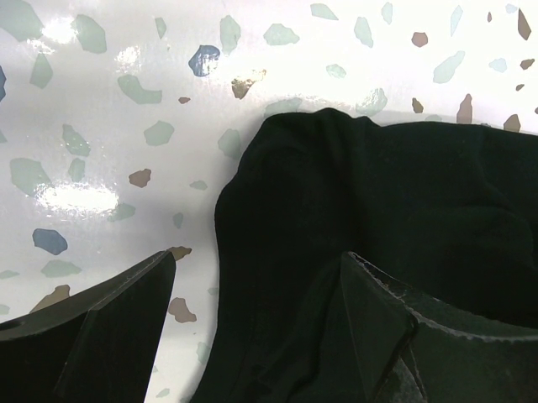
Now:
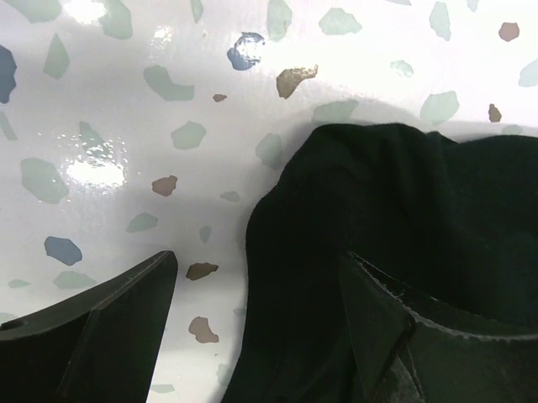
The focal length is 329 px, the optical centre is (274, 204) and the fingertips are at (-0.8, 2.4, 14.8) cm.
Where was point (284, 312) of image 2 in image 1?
[253, 288]
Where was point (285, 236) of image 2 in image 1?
[248, 218]
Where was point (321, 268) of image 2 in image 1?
[282, 245]
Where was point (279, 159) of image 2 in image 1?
[238, 151]
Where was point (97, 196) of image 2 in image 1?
[80, 190]
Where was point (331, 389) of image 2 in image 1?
[301, 357]
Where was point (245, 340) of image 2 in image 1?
[220, 318]
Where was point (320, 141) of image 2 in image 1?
[270, 130]
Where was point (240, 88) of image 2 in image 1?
[202, 91]
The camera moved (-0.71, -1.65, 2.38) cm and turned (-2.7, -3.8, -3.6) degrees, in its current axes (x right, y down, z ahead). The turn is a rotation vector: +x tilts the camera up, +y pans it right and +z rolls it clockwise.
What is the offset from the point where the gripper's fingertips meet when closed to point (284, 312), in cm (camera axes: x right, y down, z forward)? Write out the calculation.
Same point in image 1: (253, 288)
Lens distortion: small
With the camera's turn undone = (253, 288) rotated by (2.7, 3.8, 3.6) degrees = (270, 271)
Parallax in y = 271 - 312 = -41 px
Pixels from centre = 271 - 204 = 67 px
Depth = (focal length * move down - pixels from centre * move ahead) / parallax = (329 * (-1.65) - 67 * 2.38) / (-41) = (-542.85 - 159.46) / (-41) = -702.31 / (-41) = 17.1 cm
Right of the camera = (x - centre x) * depth / focal length = (284 - 274) * 17.1 / 329 = 0.5 cm
Down from the camera = (y - centre y) * depth / focal length = (312 - 204) * 17.1 / 329 = 5.6 cm
From the fingertips = (right, down, depth) - fingertips = (0.5, 5.6, 17.1) - (-0.8, 2.4, 14.8) = (1.3, 3.2, 2.3) cm
Between the fingers? no
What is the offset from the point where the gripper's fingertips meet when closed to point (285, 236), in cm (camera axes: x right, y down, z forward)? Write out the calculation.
Same point in image 1: (248, 218)
Lens distortion: small
With the camera's turn undone = (248, 218) rotated by (2.7, 3.8, 3.6) degrees = (270, 202)
Parallax in y = 202 - 236 = -34 px
Pixels from centre = 202 - 204 = -2 px
Depth = (focal length * move down - pixels from centre * move ahead) / parallax = (329 * (-1.65) - (-2) * 2.38) / (-34) = (-542.85 - (-4.76)) / (-34) = -538.09 / (-34) = 15.8 cm
Right of the camera = (x - centre x) * depth / focal length = (285 - 274) * 15.8 / 329 = 0.5 cm
Down from the camera = (y - centre y) * depth / focal length = (236 - 204) * 15.8 / 329 = 1.5 cm
From the fingertips = (right, down, depth) - fingertips = (0.5, 1.5, 15.8) - (-0.8, 2.4, 14.8) = (1.3, -0.9, 1.0) cm
Between the fingers? maybe
